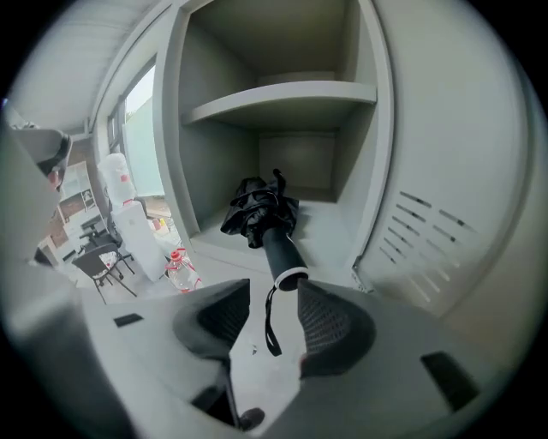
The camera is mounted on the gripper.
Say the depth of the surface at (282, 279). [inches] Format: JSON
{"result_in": 4.3}
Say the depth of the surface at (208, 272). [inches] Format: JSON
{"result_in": 8.5}
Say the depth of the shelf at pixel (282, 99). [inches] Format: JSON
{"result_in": 4.9}
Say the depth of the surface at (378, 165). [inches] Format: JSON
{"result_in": 3.2}
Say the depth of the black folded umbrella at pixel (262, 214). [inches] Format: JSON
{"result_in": 6.3}
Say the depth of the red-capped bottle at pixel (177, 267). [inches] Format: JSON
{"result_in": 31.4}
